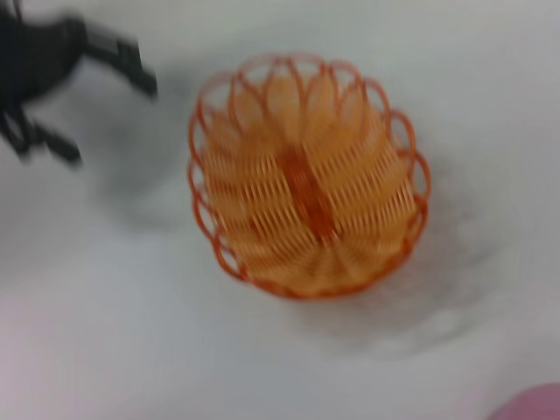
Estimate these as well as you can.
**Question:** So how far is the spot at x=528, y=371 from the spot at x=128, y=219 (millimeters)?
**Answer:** Straight line: 249 mm.

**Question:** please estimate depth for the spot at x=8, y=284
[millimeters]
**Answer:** Maybe 341 mm.

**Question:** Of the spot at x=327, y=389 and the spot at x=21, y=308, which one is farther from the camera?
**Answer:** The more distant is the spot at x=21, y=308.

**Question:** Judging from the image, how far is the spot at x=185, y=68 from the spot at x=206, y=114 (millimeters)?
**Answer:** It's about 64 mm.

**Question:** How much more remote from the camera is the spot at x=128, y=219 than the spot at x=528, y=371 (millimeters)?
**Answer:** 94 mm.

